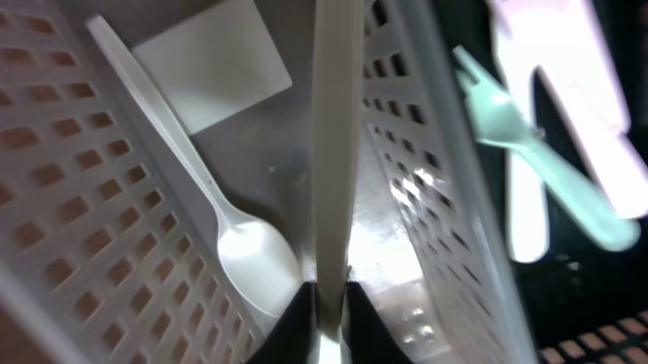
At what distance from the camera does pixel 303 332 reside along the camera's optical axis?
6.7cm

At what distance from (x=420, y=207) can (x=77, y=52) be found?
0.163 m

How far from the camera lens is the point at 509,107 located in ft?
0.516

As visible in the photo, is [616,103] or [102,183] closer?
[102,183]

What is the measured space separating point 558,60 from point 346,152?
141 mm

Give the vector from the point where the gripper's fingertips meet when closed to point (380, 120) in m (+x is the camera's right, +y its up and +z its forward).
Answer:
(0.023, 0.059, 0.039)

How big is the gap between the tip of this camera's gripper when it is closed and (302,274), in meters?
0.095

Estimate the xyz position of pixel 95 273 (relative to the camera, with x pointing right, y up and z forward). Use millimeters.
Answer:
(-77, -30, 109)

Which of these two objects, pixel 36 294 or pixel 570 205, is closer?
pixel 36 294

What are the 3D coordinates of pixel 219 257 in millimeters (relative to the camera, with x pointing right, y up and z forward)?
(-60, -42, 184)

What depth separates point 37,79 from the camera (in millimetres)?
117

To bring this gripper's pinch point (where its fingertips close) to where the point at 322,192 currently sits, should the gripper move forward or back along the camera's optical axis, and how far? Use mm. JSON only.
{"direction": "back", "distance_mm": 18}

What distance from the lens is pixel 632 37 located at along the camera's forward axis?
5.81 inches

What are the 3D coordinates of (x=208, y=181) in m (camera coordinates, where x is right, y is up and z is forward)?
(-0.061, 0.001, 0.169)

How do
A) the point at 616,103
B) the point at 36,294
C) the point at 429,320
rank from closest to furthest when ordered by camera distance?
the point at 36,294 < the point at 616,103 < the point at 429,320

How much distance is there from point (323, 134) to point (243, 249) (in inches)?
4.99

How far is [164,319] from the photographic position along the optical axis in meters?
0.130

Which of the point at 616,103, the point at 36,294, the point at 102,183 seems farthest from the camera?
the point at 616,103

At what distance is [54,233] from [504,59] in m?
0.187

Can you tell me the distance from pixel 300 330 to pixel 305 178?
0.361 feet

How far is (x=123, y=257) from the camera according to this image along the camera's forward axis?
0.401 ft

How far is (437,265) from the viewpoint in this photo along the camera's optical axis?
0.151 meters

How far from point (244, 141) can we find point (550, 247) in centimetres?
18.3

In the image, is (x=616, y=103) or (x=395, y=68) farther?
(x=616, y=103)

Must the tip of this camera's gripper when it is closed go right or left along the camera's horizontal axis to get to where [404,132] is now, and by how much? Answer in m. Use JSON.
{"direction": "right", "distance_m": 0.027}

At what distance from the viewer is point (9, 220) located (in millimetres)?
91

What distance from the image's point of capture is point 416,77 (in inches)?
3.19
